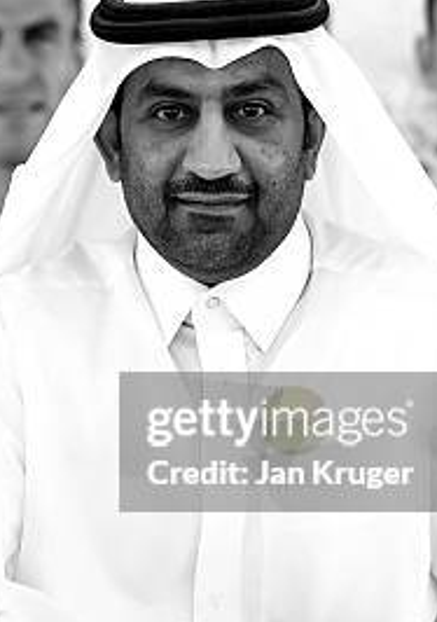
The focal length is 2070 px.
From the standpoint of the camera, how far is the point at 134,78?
3491mm

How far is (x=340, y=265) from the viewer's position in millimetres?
3629

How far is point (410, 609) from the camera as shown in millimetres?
3367

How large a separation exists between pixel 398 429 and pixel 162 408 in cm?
40

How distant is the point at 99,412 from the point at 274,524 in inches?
14.0

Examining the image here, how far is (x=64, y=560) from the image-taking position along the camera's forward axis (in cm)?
347

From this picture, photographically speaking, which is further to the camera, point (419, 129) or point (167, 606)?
point (419, 129)

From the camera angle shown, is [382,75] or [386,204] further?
[382,75]

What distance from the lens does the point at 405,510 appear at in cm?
341

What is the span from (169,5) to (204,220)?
1.18 feet

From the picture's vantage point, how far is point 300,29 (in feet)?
11.2

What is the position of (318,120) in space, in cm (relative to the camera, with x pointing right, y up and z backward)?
(17, 33, -358)

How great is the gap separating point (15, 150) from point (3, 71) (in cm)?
20

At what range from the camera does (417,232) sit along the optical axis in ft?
11.5

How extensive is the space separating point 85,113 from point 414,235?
594mm

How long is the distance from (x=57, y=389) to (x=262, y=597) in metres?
0.49

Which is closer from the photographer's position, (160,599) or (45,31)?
(160,599)

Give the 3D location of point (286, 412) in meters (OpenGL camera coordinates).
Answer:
(0.12, -0.17, -3.55)

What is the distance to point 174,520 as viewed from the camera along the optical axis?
3471 mm

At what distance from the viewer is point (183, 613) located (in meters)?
3.43

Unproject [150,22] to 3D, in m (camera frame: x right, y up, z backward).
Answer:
(-0.11, 0.48, -3.41)
